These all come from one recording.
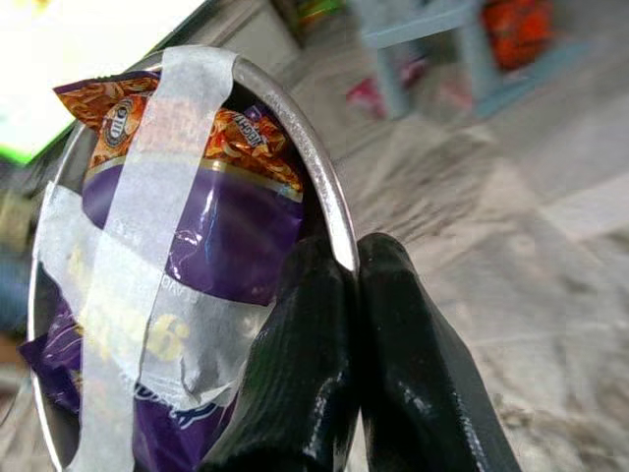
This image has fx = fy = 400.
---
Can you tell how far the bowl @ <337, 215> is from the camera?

92 mm

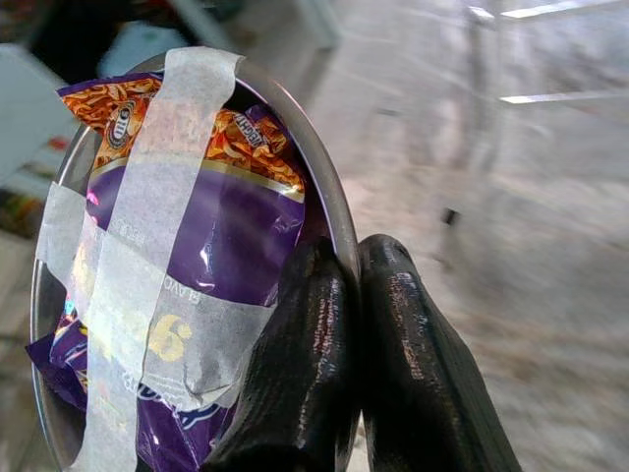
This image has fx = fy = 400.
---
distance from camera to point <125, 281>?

120 mm

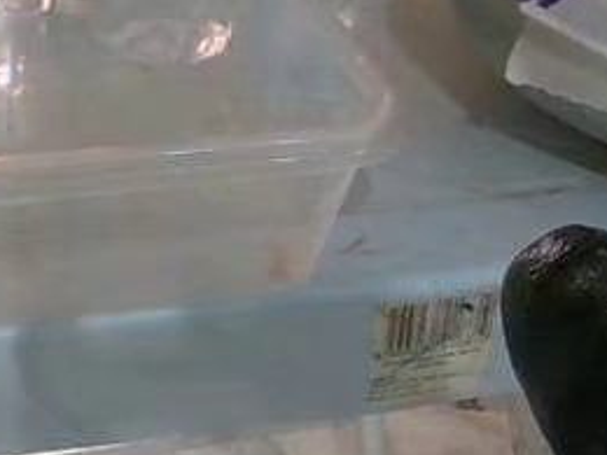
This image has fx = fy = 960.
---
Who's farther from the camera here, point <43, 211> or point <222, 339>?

point <222, 339>

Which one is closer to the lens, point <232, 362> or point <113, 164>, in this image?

point <113, 164>

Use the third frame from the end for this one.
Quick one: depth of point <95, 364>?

120 mm

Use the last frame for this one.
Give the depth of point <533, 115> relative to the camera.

309 mm

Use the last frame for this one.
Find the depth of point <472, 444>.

1184 mm

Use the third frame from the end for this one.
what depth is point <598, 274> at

772 mm

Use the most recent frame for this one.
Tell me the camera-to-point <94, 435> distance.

232 mm

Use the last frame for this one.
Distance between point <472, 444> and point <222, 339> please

1008 mm

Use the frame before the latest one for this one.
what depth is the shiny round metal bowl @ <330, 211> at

91 mm

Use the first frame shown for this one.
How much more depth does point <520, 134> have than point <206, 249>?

851 mm

